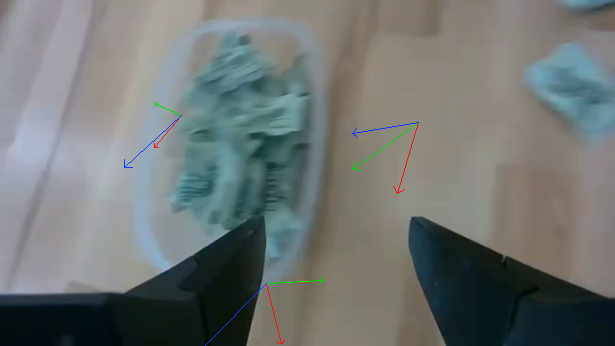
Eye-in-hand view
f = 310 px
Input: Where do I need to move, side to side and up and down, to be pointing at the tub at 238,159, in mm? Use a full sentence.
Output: To point right at the tub at 238,159, I need to shift 47 mm left and 9 mm up.
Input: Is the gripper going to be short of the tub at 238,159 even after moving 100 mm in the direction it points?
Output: No.
